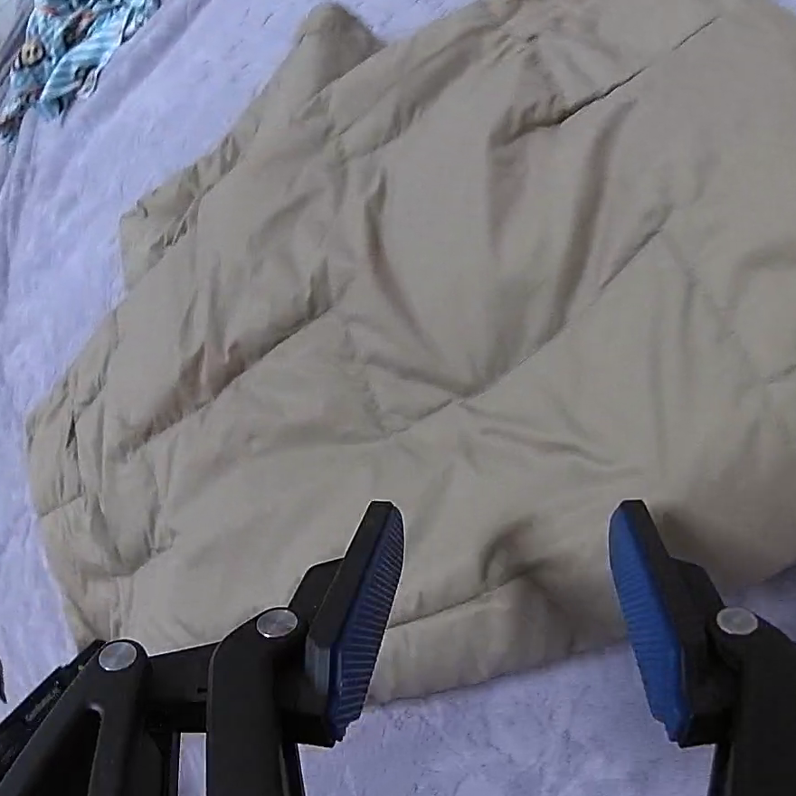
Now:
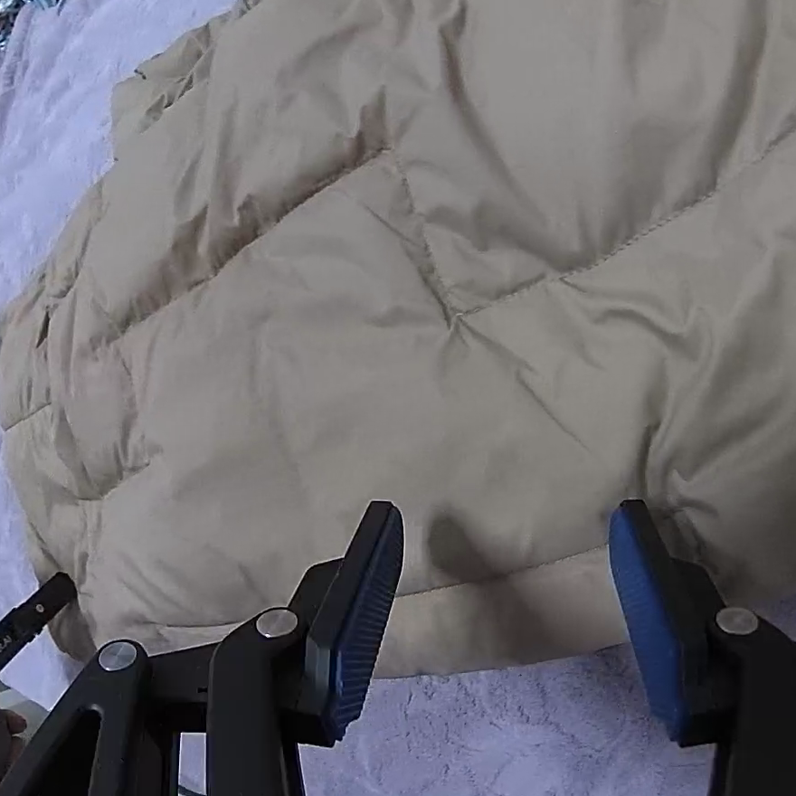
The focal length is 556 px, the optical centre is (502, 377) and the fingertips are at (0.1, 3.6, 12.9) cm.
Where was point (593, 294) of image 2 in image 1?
[484, 415]
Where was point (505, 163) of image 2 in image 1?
[415, 318]
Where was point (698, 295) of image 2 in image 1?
[555, 409]
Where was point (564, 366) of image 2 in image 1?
[465, 472]
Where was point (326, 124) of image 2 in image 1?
[287, 286]
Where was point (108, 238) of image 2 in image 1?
[127, 362]
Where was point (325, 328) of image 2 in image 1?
[297, 444]
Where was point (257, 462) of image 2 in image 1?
[251, 543]
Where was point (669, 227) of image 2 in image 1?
[533, 359]
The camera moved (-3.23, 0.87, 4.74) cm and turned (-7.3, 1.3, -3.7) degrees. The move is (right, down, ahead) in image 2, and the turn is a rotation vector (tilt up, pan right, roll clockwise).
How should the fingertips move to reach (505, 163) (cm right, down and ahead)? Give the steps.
Same point in image 1: (415, 318)
Lens distortion: small
Corrected for the turn = (415, 318) rotated by (7.3, -1.3, 3.7) degrees = (406, 239)
Shift in x = 406 - 505 = -99 px
Pixels from centre = 406 - 502 = -96 px
Depth = (focal length × move right - pixels from centre × move ahead) / shift = (556 × (-3.23) - (-96) × 4.74) / (-99) = (-1795.88 - (-455.04)) / (-99) = -1340.84 / (-99) = 13.5 cm
Right of the camera ≈ 0.1 cm
Down from the camera ≈ -5.5 cm
Offset = (right, down, depth) - fingertips = (0.1, -5.5, 13.5) - (0.1, 3.6, 12.9) = (0.0, -9.1, 0.6) cm
Would the fingertips close on that exact spot? no
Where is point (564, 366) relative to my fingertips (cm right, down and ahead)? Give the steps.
Same point in image 1: (465, 472)
Lens distortion: small
Corrected for the turn = (465, 472) rotated by (7.3, -1.3, 3.7) degrees = (449, 397)
Shift in x = 449 - 564 = -115 px
Pixels from centre = 449 - 502 = -53 px
Depth = (focal length × move right - pixels from centre × move ahead) / shift = (556 × (-3.23) - (-53) × 4.74) / (-115) = (-1795.88 - (-251.22)) / (-115) = -1544.66 / (-115) = 13.4 cm
Right of the camera = (x - centre x) × depth / focal length = (564 - 502) × 13.4 / 556 = 1.5 cm
Down from the camera = (y - centre y) × depth / focal length = (366 - 377) × 13.4 / 556 = -0.3 cm
Offset = (right, down, depth) - fingertips = (1.5, -0.3, 13.4) - (0.1, 3.6, 12.9) = (1.4, -3.9, 0.5) cm
Would the fingertips close on that exact spot? no
